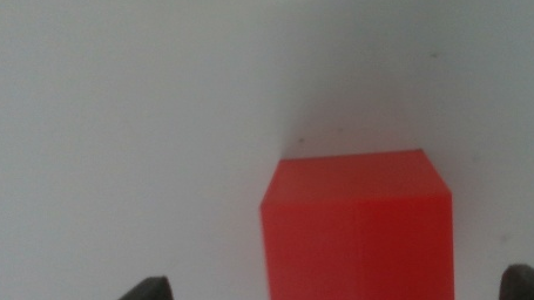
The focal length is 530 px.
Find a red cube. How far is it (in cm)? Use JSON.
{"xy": [357, 264], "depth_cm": 13.9}
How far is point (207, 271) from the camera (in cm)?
18.9
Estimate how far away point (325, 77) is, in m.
0.172
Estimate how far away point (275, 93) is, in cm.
17.3
